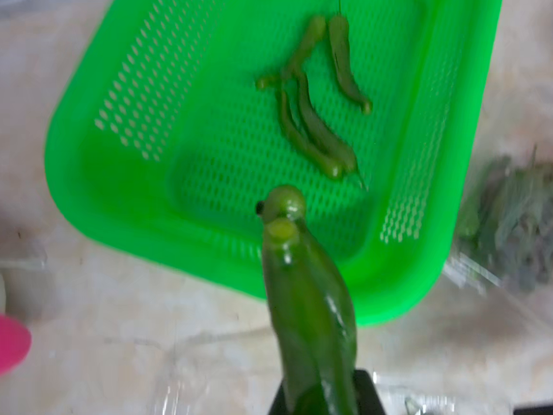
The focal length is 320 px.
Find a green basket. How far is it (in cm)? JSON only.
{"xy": [169, 150], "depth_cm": 29.3}
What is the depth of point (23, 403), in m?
0.255
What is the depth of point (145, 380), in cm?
26.3
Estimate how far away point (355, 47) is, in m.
0.335
